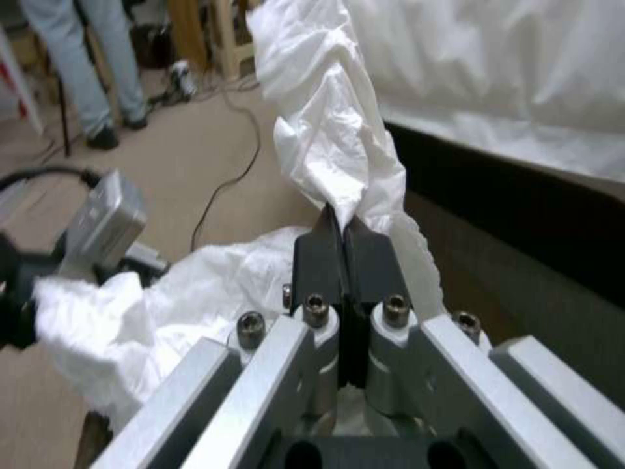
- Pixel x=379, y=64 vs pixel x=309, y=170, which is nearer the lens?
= pixel x=309, y=170
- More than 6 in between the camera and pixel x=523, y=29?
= yes
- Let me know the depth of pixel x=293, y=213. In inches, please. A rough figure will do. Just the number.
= 38
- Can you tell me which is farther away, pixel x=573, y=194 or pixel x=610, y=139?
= pixel x=573, y=194
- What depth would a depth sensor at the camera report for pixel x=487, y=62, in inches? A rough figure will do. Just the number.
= 15
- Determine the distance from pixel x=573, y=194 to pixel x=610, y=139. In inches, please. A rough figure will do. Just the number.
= 5
